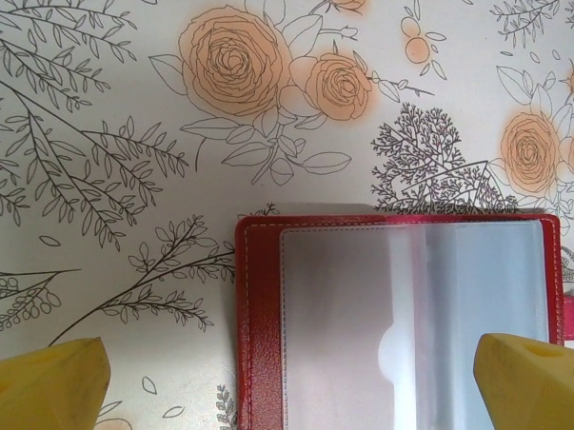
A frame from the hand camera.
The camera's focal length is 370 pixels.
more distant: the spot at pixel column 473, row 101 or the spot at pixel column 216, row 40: spot at pixel column 473, row 101
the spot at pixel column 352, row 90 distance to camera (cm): 15
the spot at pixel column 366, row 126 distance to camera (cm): 15
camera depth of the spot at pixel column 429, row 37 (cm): 16
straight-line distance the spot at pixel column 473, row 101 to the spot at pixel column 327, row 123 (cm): 8
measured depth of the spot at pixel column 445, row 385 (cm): 15
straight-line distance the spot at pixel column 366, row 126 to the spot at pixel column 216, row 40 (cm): 7
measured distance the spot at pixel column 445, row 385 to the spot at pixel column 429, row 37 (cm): 15
